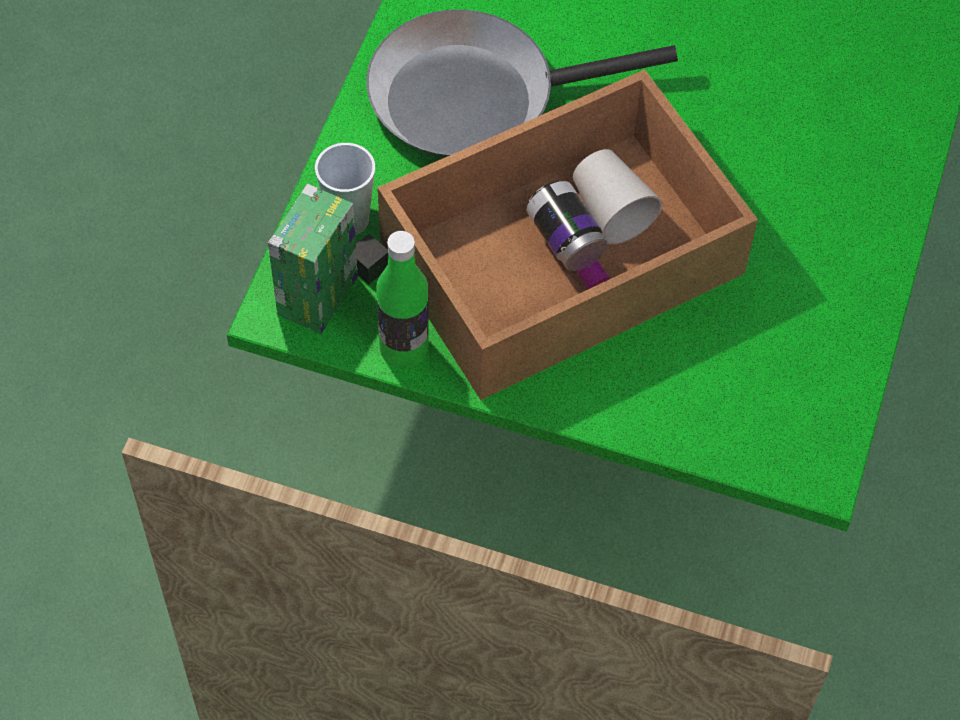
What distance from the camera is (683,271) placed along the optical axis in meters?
2.438

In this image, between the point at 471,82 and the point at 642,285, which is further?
the point at 471,82

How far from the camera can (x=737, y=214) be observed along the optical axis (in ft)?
8.027

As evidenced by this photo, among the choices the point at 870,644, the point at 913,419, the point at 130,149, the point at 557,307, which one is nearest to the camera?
the point at 557,307

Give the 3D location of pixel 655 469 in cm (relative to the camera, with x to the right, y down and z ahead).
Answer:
(20.9, 13.1, 240.9)

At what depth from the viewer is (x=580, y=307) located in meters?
2.374

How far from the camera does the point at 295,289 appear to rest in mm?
2412

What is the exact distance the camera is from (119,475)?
3.226m

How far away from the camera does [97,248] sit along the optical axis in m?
3.444

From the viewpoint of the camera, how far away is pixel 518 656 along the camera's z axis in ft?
7.746

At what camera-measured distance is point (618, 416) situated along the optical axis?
2426mm

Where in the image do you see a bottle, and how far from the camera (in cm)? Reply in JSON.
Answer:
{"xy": [402, 305], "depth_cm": 233.3}

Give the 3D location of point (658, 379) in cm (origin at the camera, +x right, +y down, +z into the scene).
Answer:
(21.7, 2.4, 245.3)

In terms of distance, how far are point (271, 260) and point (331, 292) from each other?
0.323ft

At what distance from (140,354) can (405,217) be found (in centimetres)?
104.5

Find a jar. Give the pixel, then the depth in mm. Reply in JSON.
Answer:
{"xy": [567, 225], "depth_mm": 2453}

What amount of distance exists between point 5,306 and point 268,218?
0.468m

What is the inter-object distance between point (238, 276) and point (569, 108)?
1063 mm

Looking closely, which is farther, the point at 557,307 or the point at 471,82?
the point at 471,82
